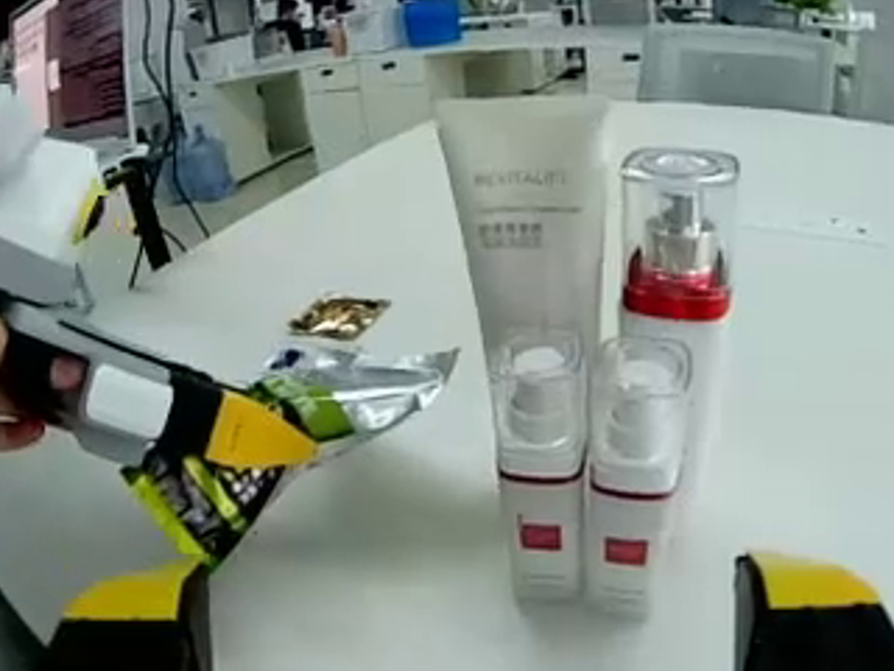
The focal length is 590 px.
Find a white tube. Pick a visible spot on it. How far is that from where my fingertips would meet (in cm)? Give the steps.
Where the fingertips would meet: at (520, 546), depth ≈ 12.8 cm
White tube: at (523, 155), depth ≈ 19.0 cm
Ahead = object depth - fingertip depth = 19.0 - 12.8 = 6.2 cm
Right of the fingertips ≈ 0.6 cm
Down from the fingertips ≈ -10.5 cm
Total distance = √(ahead² + right² + down²) = √(6.2² + 0.6² + (-10.5)²) = 12.2 cm
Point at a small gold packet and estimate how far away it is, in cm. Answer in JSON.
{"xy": [331, 320], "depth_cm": 45.4}
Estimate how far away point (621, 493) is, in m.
0.17
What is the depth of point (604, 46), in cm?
217.9
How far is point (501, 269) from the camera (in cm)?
20.7
